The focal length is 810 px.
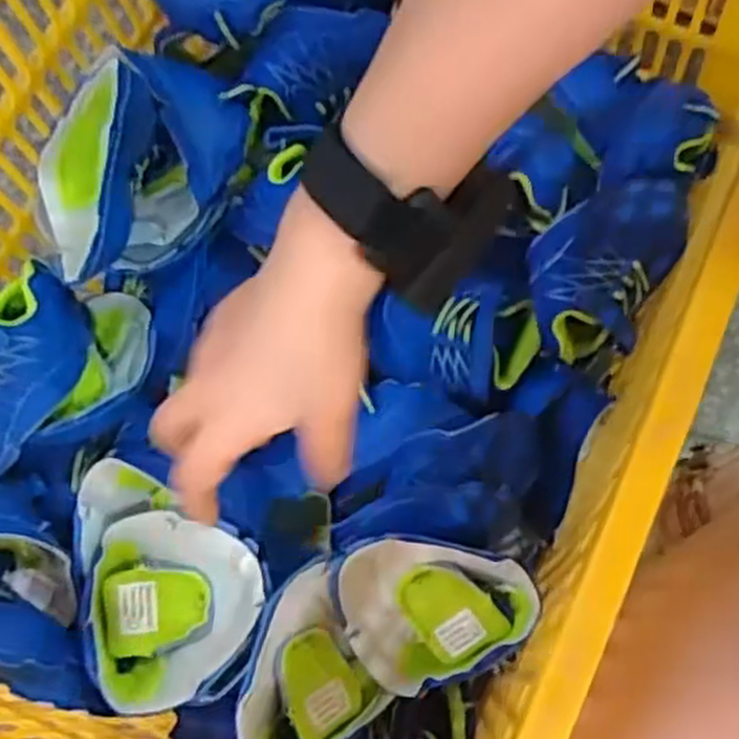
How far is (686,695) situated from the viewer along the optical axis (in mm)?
312

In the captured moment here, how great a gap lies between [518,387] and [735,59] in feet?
0.98

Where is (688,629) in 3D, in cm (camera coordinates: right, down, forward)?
(14.5, 11.9, 34.2)

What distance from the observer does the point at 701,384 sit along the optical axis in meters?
0.31

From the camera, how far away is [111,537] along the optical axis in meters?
0.58

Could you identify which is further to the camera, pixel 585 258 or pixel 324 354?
pixel 585 258

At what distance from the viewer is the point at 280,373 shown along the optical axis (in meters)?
0.34

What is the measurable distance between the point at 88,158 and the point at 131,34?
13.7cm

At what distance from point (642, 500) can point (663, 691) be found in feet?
0.30

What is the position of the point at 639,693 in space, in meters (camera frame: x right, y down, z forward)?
(0.116, 0.139, 0.322)

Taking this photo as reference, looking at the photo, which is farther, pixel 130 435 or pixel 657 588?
pixel 130 435

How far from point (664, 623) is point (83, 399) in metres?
0.43

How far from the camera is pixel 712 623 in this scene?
1.110 feet

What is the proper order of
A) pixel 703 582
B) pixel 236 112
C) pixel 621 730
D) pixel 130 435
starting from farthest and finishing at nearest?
pixel 130 435
pixel 236 112
pixel 703 582
pixel 621 730

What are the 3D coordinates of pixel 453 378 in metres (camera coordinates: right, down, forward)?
(0.066, 0.010, 0.612)

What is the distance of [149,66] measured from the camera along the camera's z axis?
1.884ft

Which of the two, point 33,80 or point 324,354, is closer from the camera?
point 324,354

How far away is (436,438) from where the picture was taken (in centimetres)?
53.1

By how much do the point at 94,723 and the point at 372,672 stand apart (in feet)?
0.62

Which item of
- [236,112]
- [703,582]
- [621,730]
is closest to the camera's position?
[621,730]

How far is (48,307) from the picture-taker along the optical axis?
0.56 m

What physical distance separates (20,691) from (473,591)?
12.00 inches

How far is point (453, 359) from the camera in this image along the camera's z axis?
0.62 m
